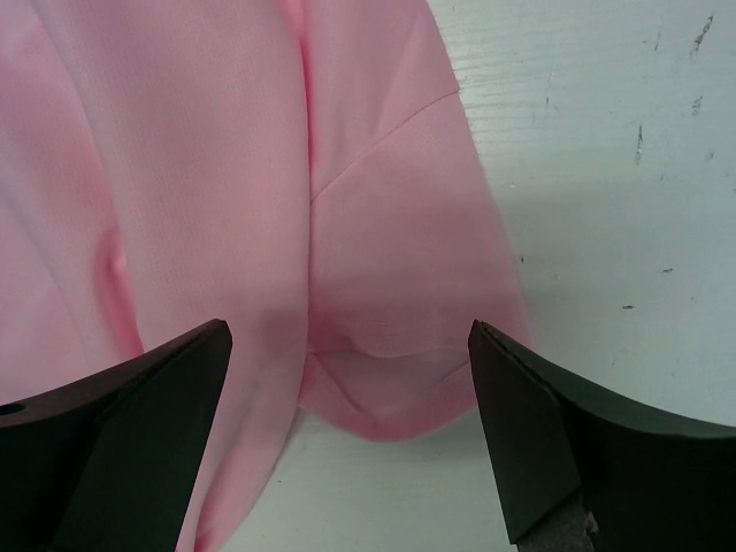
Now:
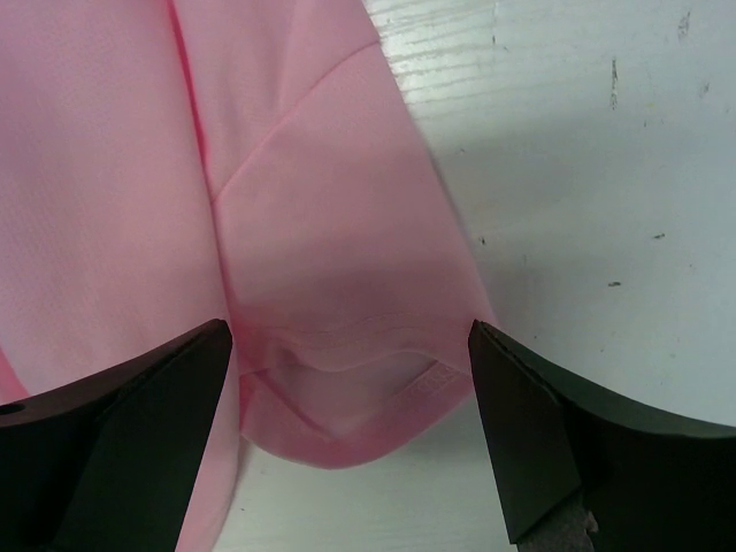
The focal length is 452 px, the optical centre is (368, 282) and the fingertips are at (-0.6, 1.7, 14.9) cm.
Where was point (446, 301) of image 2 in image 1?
[487, 307]
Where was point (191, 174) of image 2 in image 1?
[299, 176]
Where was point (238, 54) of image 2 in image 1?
[351, 89]
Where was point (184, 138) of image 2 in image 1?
[297, 148]
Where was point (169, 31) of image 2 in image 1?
[300, 65]
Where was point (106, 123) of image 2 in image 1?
[240, 129]
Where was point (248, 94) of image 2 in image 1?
[353, 121]
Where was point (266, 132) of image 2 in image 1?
[362, 151]
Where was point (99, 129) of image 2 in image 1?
[234, 133]
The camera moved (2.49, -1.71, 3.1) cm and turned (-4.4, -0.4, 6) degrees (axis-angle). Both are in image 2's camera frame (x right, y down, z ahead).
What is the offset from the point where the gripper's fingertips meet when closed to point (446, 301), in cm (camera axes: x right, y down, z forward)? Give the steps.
Same point in image 1: (487, 307)
Lens distortion: small
Without the rotation = (487, 307) rotated by (4.4, 0.4, -6) degrees = (490, 260)
Shift in x = 490 - 446 = 44 px
Pixels from centre = 490 - 368 = 122 px
Depth = (focal length · move right - pixels from centre · move ahead) / shift = (452 · 2.49 - 122 · 3.1) / 44 = (1125.48 - 378.2) / 44 = 747.28 / 44 = 17.0 cm
Right of the camera = (x - centre x) · depth / focal length = (446 - 368) · 17.0 / 452 = 2.9 cm
Down from the camera = (y - centre y) · depth / focal length = (301 - 282) · 17.0 / 452 = 0.7 cm
From the fingertips = (right, down, depth) - fingertips = (2.9, 0.7, 17.0) - (-0.6, 1.7, 14.9) = (3.5, -1.0, 2.1) cm
Would closing now pinch that exact spot? no
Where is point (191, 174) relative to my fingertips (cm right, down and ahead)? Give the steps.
Same point in image 1: (299, 176)
Lens distortion: small
Without the rotation = (299, 176) rotated by (4.4, 0.4, -6) degrees = (288, 147)
Shift in x = 288 - 191 = 97 px
Pixels from centre = 288 - 368 = -80 px
Depth = (focal length · move right - pixels from centre · move ahead) / shift = (452 · 2.49 - (-80) · 3.1) / 97 = (1125.48 - (-248)) / 97 = 1373.48 / 97 = 14.2 cm
Right of the camera = (x - centre x) · depth / focal length = (191 - 368) · 14.2 / 452 = -5.6 cm
Down from the camera = (y - centre y) · depth / focal length = (174 - 282) · 14.2 / 452 = -3.4 cm
From the fingertips = (right, down, depth) - fingertips = (-5.6, -3.4, 14.2) - (-0.6, 1.7, 14.9) = (-5.0, -5.1, -0.7) cm
Would closing now pinch that exact spot? no
